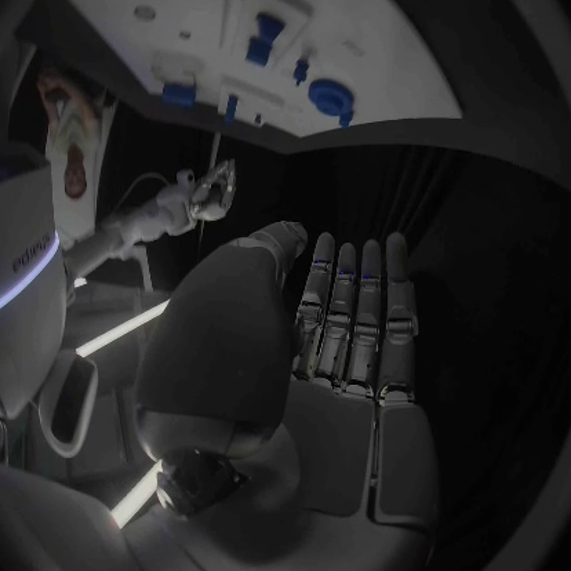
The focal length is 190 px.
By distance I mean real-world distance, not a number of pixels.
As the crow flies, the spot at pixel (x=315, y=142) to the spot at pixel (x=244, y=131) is 25.9 cm.
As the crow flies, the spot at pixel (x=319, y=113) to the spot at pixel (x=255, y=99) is 11.3 cm.
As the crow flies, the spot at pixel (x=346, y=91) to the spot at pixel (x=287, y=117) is 19.0 cm.
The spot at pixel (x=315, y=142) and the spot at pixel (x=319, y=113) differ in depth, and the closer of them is the spot at pixel (x=319, y=113).
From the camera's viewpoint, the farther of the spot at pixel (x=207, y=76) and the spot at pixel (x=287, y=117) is the spot at pixel (x=287, y=117).
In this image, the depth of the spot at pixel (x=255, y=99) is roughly 25.5 cm.
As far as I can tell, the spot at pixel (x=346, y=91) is 17.9 cm from the camera.
